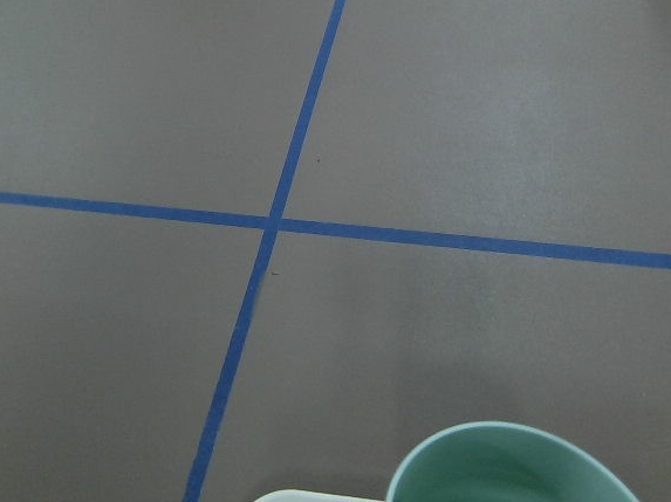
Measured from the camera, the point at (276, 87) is 45.0 centimetres away.
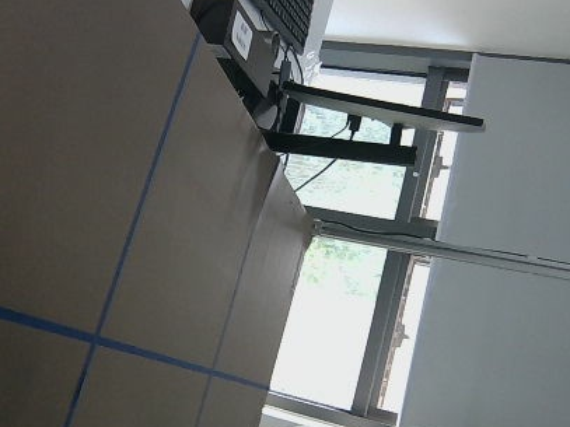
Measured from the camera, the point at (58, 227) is 64.9 centimetres away.
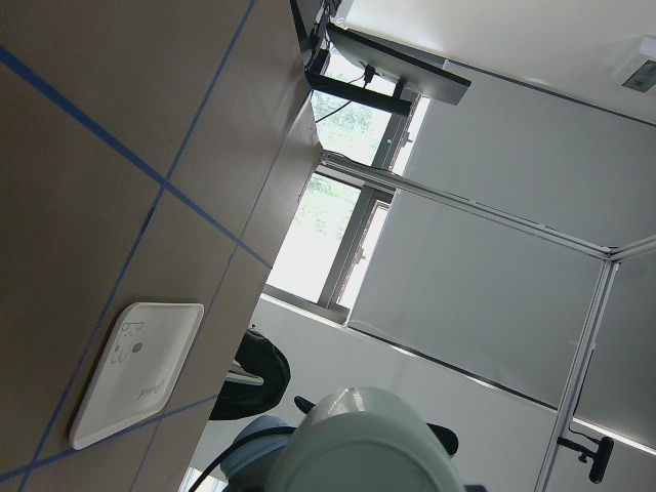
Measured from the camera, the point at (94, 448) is 74.5 centimetres away.
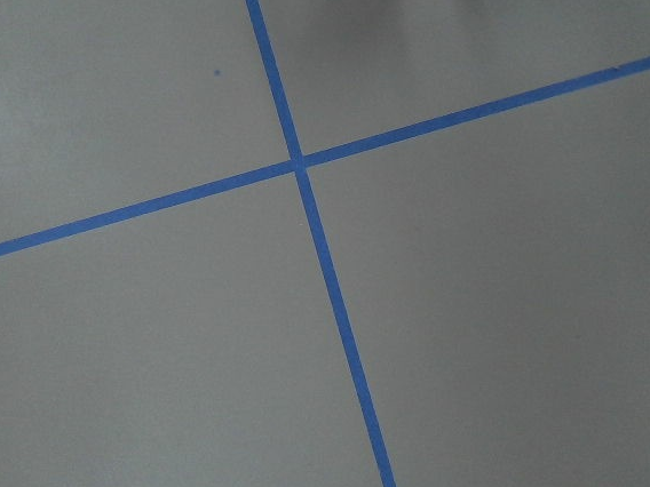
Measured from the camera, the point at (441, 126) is 43.2 centimetres away.
